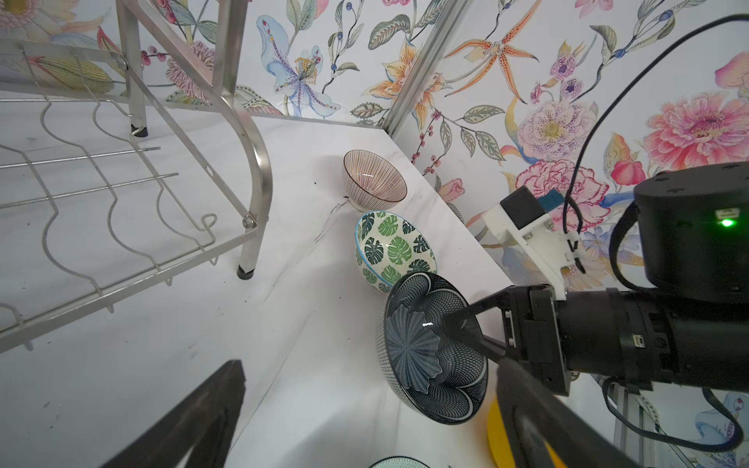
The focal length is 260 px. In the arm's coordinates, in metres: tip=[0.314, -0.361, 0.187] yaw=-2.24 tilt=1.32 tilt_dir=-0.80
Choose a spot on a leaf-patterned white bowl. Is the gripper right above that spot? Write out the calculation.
Leaf-patterned white bowl: pixel (393, 250)
Spot straight below the gripper: (264, 461)
Gap right in the picture ≈ 0.120 m
Gap up in the picture ≈ 0.234 m
Picture right, in the arm's axes = (cos(yaw), sin(yaw)) = (cos(-2.24), sin(-2.24)) = (-0.620, -0.784)
Picture up, in the arm's axes = (-sin(yaw), cos(yaw)) = (0.784, -0.620)
Move = gap right * picture right + gap up * picture up = 0.120 * (-0.620, -0.784) + 0.234 * (0.784, -0.620) = (0.109, -0.239) m
Target = tip + move = (0.314, -0.361) + (0.109, -0.239) = (0.423, -0.600) m
Distance to move = sqrt(0.109^2 + (-0.239)^2) = 0.263 m
Lined up (within 0.02 m)? 0.263 >= 0.02, so no
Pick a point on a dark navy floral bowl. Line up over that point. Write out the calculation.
Dark navy floral bowl: pixel (435, 373)
Spot straight below the gripper: (264, 461)
Gap right in the picture ≈ 0.132 m
Gap up in the picture ≈ 0.062 m
Picture right, in the arm's axes = (cos(yaw), sin(yaw)) = (cos(-2.24), sin(-2.24)) = (-0.620, -0.784)
Picture up, in the arm's axes = (-sin(yaw), cos(yaw)) = (0.784, -0.620)
Move = gap right * picture right + gap up * picture up = 0.132 * (-0.620, -0.784) + 0.062 * (0.784, -0.620) = (-0.033, -0.142) m
Target = tip + move = (0.314, -0.361) + (-0.033, -0.142) = (0.281, -0.503) m
Distance to move = sqrt((-0.033)^2 + (-0.142)^2) = 0.146 m
Lined up before the move (within 0.02 m)? 0.146 >= 0.02, so no
